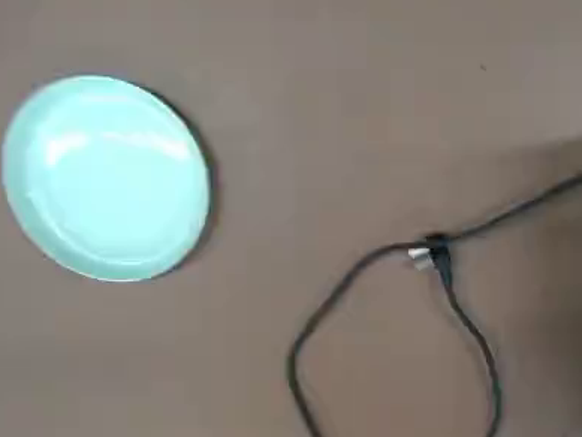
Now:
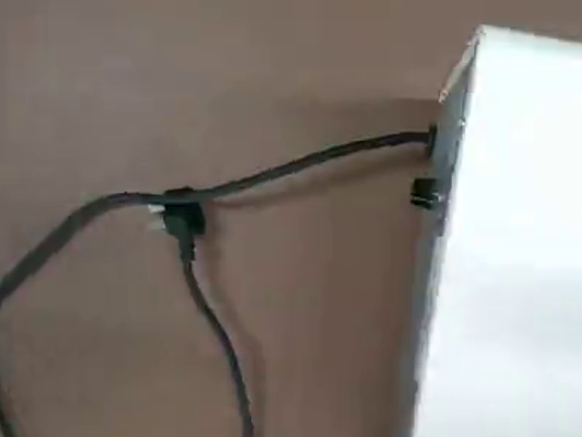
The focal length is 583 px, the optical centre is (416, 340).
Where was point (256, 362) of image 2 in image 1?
[497, 350]
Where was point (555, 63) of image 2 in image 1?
out of view
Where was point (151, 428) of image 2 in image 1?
[423, 415]
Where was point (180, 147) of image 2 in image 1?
[427, 202]
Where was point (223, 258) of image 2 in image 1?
[465, 277]
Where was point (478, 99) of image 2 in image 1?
out of view
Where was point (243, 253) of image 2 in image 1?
[480, 271]
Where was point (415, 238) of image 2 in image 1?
out of view
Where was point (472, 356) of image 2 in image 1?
out of view
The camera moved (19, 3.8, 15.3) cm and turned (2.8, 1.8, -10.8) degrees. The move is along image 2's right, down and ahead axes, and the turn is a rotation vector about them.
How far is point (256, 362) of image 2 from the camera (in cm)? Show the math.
Same point in image 1: (497, 350)
Lens distortion: small
Without the rotation = (497, 350) rotated by (-2.8, -1.8, 10.8) degrees = (473, 392)
Shift in x = 473 - 256 = 217 px
Pixels from centre = 473 - 416 = 57 px
Depth = (focal length * move right - pixels from centre * move ahead) / shift = (583 * 19 - 57 * 15.3) / 217 = (11077 - 872.1) / 217 = 10204.9 / 217 = 47.0 cm
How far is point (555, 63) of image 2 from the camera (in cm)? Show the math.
Same point in image 1: out of view, so can't triangulate
Depth: about 22.8 cm
